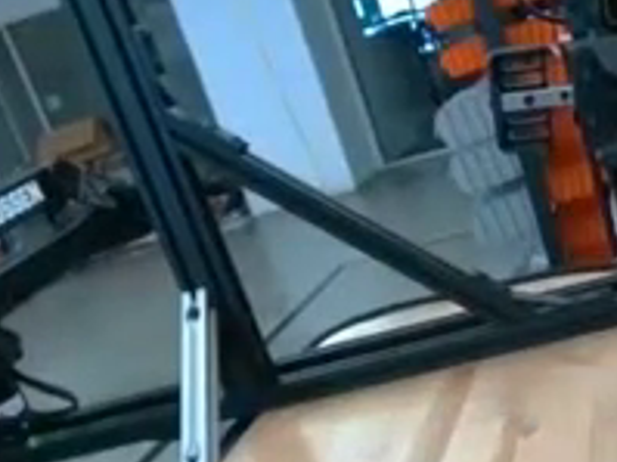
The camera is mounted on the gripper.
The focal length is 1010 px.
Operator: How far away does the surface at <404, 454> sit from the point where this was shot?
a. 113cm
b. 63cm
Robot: b
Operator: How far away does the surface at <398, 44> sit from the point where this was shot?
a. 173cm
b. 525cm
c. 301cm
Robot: b
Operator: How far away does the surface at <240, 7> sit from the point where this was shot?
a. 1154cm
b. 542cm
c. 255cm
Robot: b
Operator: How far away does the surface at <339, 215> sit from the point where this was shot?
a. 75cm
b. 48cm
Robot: a
